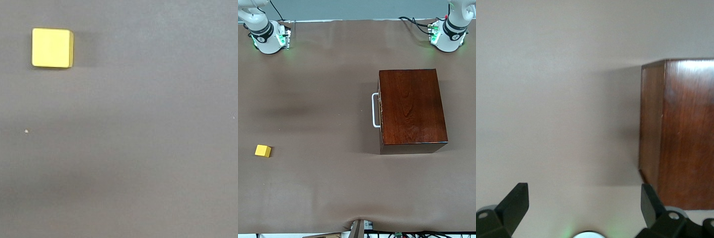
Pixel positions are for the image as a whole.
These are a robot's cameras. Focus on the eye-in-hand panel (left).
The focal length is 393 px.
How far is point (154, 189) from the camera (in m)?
0.605
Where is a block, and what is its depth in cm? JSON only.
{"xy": [51, 48], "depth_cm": 52.0}
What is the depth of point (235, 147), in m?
0.592
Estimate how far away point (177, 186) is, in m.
0.603
